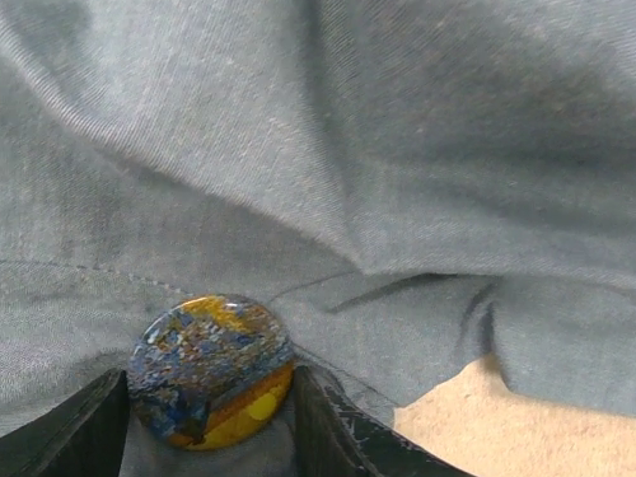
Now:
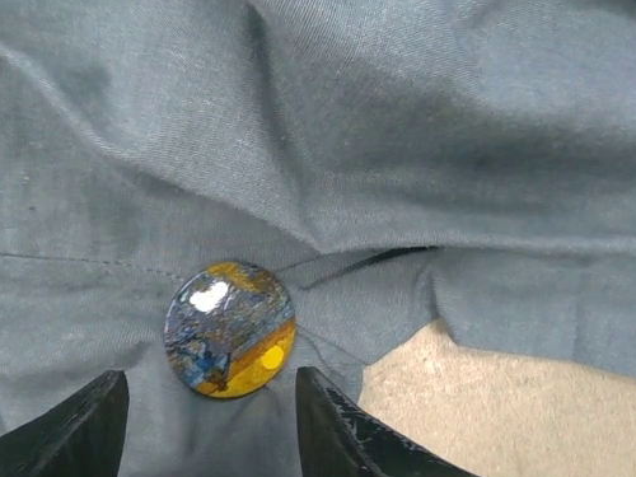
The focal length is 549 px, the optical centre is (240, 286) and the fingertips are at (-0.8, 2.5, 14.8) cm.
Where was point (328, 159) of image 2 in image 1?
[385, 148]
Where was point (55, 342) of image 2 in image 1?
[11, 372]
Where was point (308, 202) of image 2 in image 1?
[352, 203]
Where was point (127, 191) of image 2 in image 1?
[112, 177]
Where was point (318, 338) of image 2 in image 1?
[345, 375]
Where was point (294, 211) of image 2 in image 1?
[338, 218]
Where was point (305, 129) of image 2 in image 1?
[359, 104]
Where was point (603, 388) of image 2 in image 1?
out of view
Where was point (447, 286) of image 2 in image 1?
[509, 321]
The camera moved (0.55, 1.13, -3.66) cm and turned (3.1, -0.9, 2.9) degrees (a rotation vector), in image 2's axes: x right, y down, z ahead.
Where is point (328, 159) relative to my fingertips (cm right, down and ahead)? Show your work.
In image 1: (385, 148)
Lens distortion: small
With the camera's turn undone = (385, 148) rotated by (-3.1, 0.9, -2.9) degrees = (386, 171)
Shift in x = 386 - 328 = 58 px
Pixels from centre = 386 - 240 = 146 px
Depth = (focal length * move right - pixels from centre * move ahead) / shift = (549 * 0.55 - 146 * (-3.66)) / 58 = (301.95 - (-534.36)) / 58 = 836.31 / 58 = 14.4 cm
Right of the camera = (x - centre x) * depth / focal length = (328 - 240) * 14.4 / 549 = 2.3 cm
Down from the camera = (y - centre y) * depth / focal length = (159 - 286) * 14.4 / 549 = -3.3 cm
From the fingertips = (right, down, depth) - fingertips = (2.3, -3.3, 14.4) - (-0.8, 2.5, 14.8) = (3.1, -5.8, -0.4) cm
Between the fingers? no
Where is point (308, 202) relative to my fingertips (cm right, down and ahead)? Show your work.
In image 1: (352, 203)
Lens distortion: small
With the camera's turn undone = (352, 203) rotated by (-3.1, 0.9, -2.9) degrees = (357, 227)
Shift in x = 357 - 308 = 49 px
Pixels from centre = 357 - 240 = 117 px
Depth = (focal length * move right - pixels from centre * move ahead) / shift = (549 * 0.55 - 117 * (-3.66)) / 49 = (301.95 - (-428.22)) / 49 = 730.17 / 49 = 14.9 cm
Right of the camera = (x - centre x) * depth / focal length = (308 - 240) * 14.9 / 549 = 1.8 cm
Down from the camera = (y - centre y) * depth / focal length = (202 - 286) * 14.9 / 549 = -2.3 cm
From the fingertips = (right, down, depth) - fingertips = (1.8, -2.3, 14.9) - (-0.8, 2.5, 14.8) = (2.6, -4.8, 0.1) cm
Between the fingers? no
